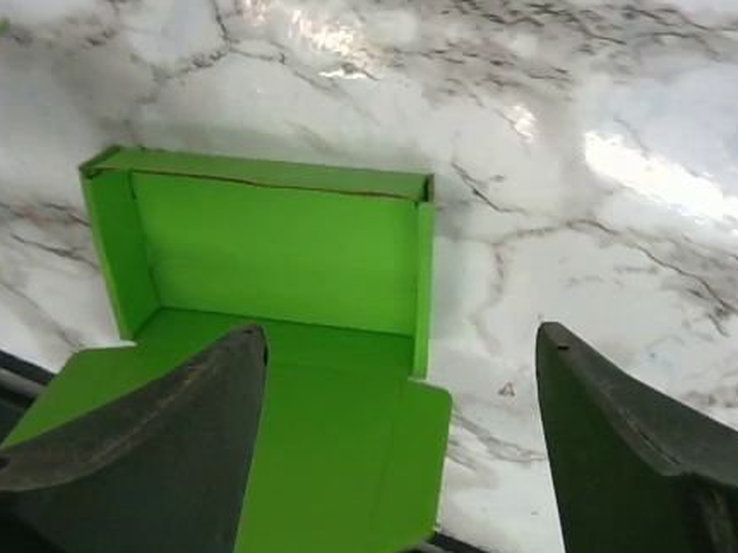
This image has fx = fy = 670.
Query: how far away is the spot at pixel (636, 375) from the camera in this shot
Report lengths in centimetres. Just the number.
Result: 27.9
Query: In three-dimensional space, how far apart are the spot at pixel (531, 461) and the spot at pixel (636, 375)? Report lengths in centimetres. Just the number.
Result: 7.1
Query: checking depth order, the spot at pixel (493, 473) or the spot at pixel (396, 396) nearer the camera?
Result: spot at pixel (396, 396)
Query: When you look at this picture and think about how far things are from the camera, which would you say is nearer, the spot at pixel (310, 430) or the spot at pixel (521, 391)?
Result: spot at pixel (310, 430)
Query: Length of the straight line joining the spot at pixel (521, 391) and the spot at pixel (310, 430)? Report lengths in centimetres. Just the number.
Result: 9.9
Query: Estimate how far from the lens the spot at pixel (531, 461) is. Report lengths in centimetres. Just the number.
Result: 31.9
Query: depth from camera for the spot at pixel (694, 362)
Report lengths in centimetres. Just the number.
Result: 26.9
